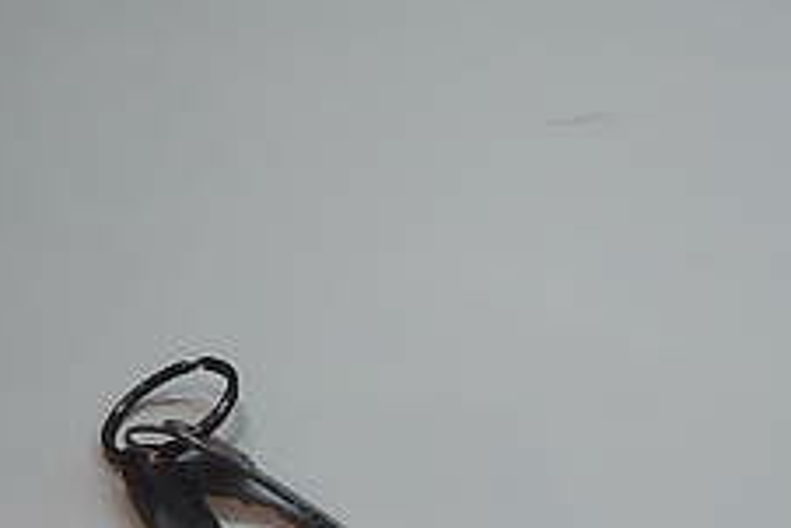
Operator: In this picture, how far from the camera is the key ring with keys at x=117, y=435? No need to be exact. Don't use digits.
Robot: Three hundred eighty-two millimetres.
